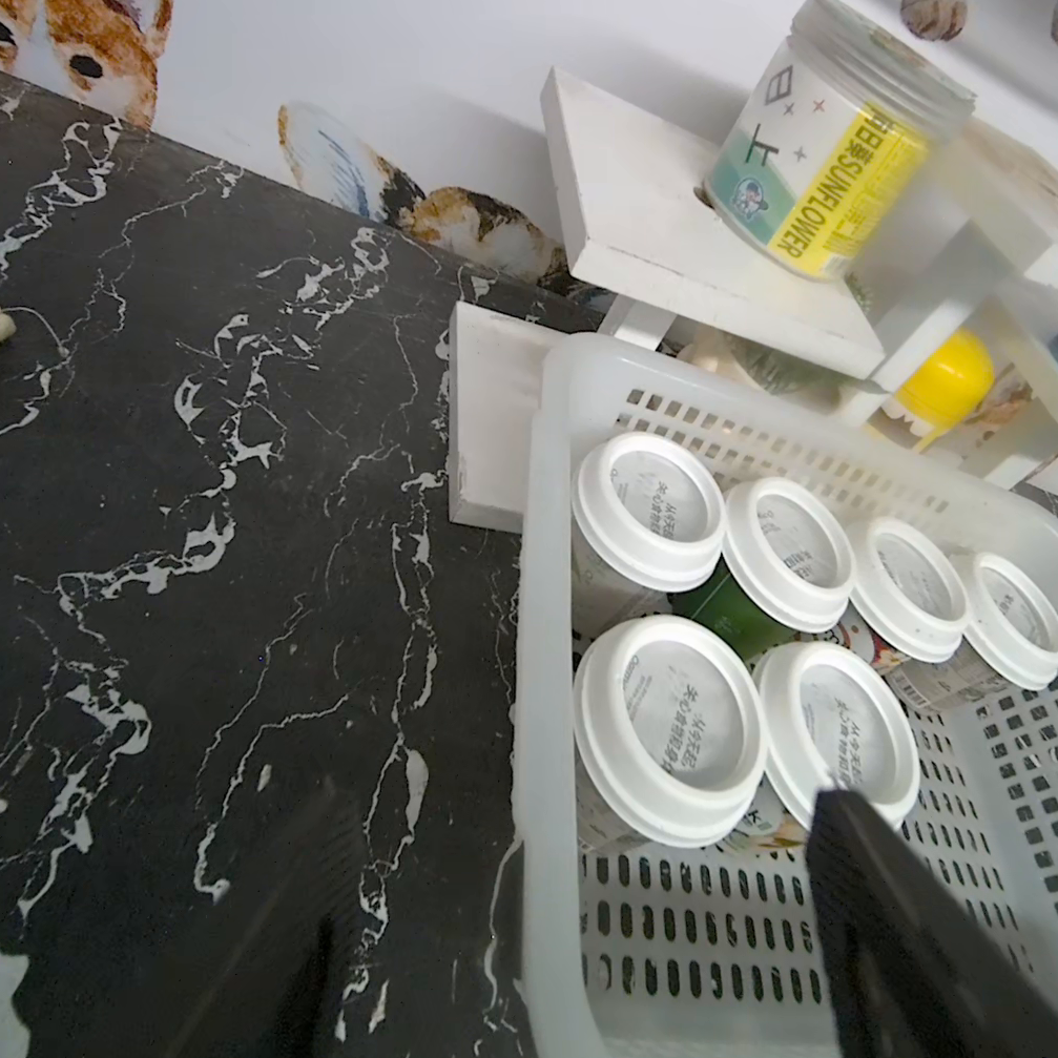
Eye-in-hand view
Cropping steadily from the right border, which object starts losing pixels first: the jar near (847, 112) or the yogurt cup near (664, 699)? Return JSON.
Answer: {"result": "the jar"}
Drawing a vertical line through the jar, how many of the yogurt cup and the jar lie strictly to its left in the picture: one or none? Return JSON.
Answer: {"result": "one"}
If you rotated this photo by 180 degrees, would the jar be the higher of the two, compared with the yogurt cup? Return JSON.
Answer: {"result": "no"}
